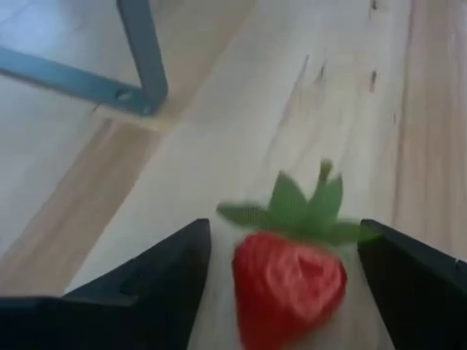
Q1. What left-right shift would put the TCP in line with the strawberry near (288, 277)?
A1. 0.003 metres left or so.

